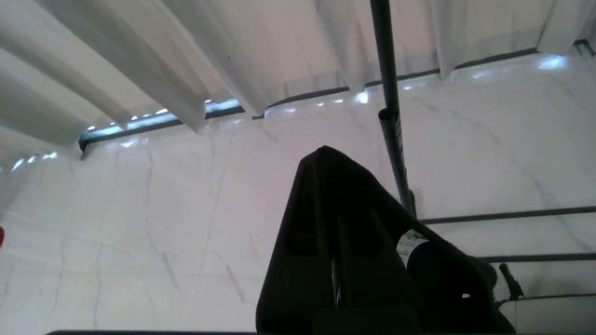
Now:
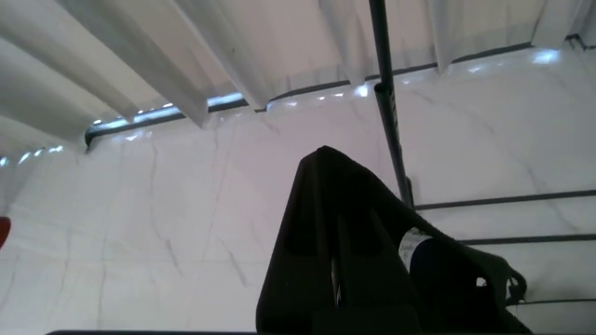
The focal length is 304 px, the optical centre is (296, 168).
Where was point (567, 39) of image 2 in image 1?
[575, 45]
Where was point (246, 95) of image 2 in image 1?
[242, 102]
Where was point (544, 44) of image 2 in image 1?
[550, 49]
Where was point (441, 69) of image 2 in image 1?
[444, 75]
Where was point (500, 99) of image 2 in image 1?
[505, 107]
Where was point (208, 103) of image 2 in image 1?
[205, 109]
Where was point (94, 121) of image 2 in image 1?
[88, 127]
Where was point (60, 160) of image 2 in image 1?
[54, 167]
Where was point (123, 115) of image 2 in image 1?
[116, 122]
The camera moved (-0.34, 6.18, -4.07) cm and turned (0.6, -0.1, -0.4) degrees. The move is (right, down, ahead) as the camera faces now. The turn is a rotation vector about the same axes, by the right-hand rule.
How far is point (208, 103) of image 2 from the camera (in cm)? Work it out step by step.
In image 1: (205, 109)
Lens distortion: small
Corrected for the turn = (205, 109) rotated by (-0.6, 0.1, 0.4) degrees = (206, 112)
Disparity in y = 112 - 103 = 9 px, too small to triangulate
Estimated depth: about 177.9 cm
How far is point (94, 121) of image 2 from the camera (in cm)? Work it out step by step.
In image 1: (88, 127)
Lens distortion: small
Corrected for the turn = (88, 127) rotated by (-0.6, 0.1, 0.4) degrees = (89, 129)
Disparity in y = 129 - 121 = 8 px, too small to triangulate
Estimated depth: about 204.9 cm
